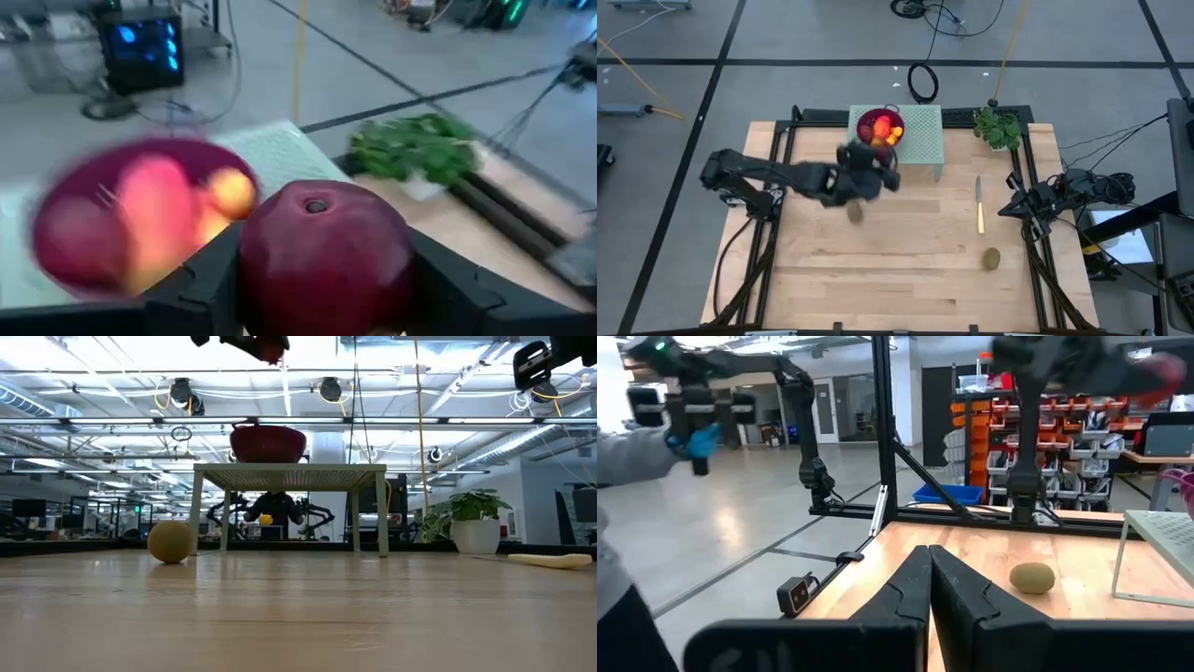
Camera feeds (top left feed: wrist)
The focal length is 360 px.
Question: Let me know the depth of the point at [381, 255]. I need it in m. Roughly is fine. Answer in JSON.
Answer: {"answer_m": 0.08}

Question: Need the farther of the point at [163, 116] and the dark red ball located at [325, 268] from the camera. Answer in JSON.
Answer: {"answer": "point at [163, 116]"}

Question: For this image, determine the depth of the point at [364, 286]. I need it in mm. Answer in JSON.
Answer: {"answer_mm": 73}

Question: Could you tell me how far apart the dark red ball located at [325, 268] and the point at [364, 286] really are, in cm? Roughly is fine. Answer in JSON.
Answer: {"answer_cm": 1}

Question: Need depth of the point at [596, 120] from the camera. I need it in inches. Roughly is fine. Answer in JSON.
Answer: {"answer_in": 112}

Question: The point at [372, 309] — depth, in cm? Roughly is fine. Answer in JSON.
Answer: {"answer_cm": 7}

